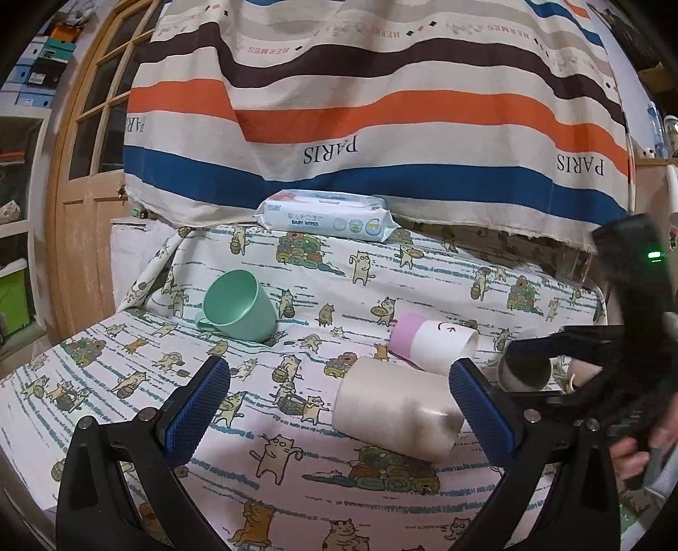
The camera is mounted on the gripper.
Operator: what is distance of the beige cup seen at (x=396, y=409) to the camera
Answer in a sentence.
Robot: The depth of the beige cup seen at (x=396, y=409) is 0.179 metres.
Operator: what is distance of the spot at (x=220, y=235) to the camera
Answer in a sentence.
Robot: The depth of the spot at (x=220, y=235) is 0.395 metres.
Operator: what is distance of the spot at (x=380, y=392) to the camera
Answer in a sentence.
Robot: The depth of the spot at (x=380, y=392) is 0.190 metres.
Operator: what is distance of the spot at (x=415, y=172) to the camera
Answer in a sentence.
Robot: The depth of the spot at (x=415, y=172) is 0.408 metres.
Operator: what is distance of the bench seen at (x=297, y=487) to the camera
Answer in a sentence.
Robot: The depth of the bench seen at (x=297, y=487) is 0.149 metres.
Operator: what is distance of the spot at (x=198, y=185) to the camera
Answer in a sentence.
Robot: The depth of the spot at (x=198, y=185) is 0.361 metres.
